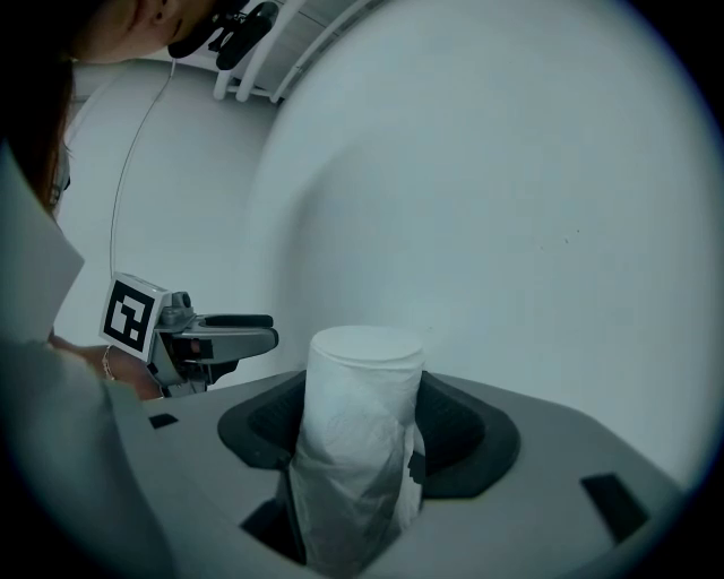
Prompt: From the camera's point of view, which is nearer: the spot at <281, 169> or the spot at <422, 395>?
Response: Pretty sure it's the spot at <422, 395>.

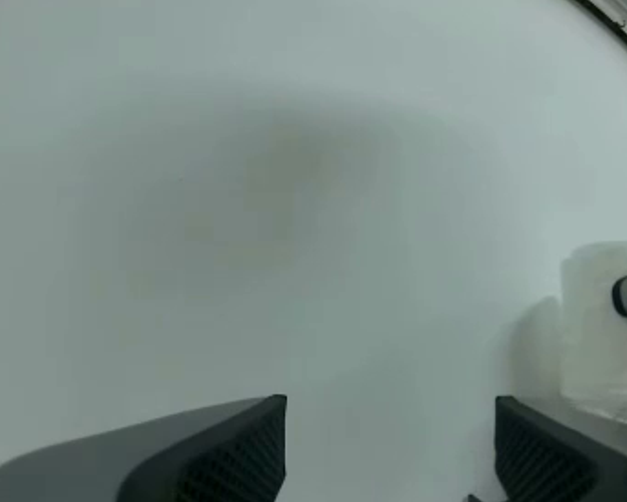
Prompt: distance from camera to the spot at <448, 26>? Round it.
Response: 24cm from the camera.

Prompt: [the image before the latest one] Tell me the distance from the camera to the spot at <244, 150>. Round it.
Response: Roughly 81cm from the viewpoint.

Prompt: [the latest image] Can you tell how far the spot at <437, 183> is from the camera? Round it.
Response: About 18cm from the camera.

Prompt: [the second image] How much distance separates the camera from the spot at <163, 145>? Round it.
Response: It's roughly 17cm from the lens.

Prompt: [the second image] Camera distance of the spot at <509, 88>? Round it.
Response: Maybe 22cm.

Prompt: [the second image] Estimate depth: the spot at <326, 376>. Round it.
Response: 14cm or so.

